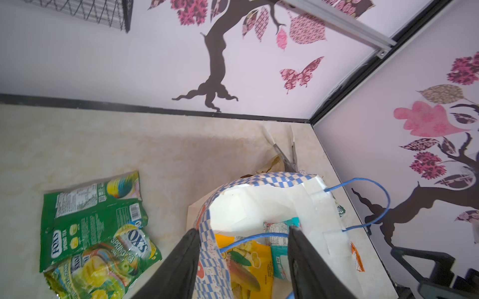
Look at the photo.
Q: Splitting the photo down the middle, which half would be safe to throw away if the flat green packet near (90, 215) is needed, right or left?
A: right
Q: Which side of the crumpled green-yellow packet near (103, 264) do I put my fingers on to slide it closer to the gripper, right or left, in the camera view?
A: left
